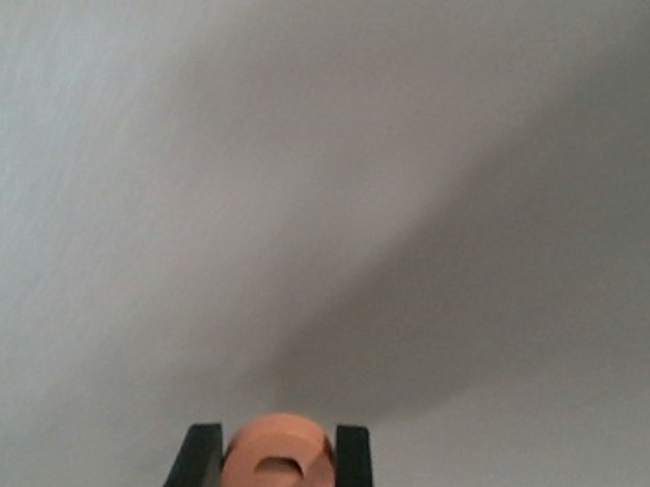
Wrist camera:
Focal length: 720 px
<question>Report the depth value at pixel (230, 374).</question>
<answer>Roughly 19.1 centimeters from the viewpoint.</answer>
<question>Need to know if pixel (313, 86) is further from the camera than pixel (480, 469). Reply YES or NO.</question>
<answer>NO</answer>
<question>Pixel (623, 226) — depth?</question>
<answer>I'd say 18.6 centimeters.</answer>
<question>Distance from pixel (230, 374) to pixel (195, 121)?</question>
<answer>Somewhere around 6.7 centimeters.</answer>
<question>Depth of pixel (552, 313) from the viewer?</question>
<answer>Depth: 19.1 centimeters.</answer>
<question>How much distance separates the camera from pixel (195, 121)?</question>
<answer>It's roughly 17.6 centimeters from the lens.</answer>
